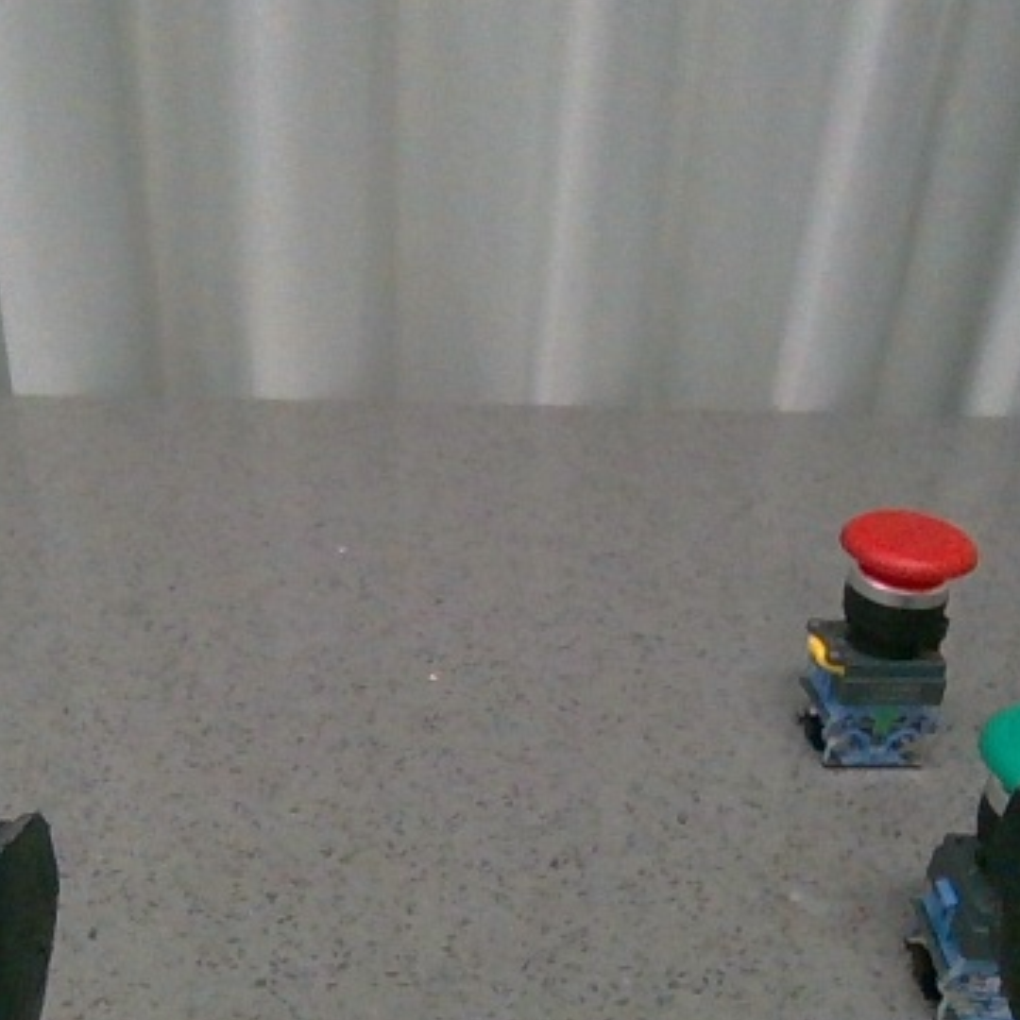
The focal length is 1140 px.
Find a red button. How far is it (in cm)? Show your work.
Position in the image: (905, 551)
Endpoints: (848, 551), (976, 551)
Size in pixels = 976 − 848 = 128 px
Real size ≈ 3.6 cm
Distance = focal length × real size ÷ size in pixels = 1140 × 3.6 ÷ 128 = 32.1 cm
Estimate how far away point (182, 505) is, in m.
0.53
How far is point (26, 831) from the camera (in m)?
0.10
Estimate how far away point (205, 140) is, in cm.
61.6
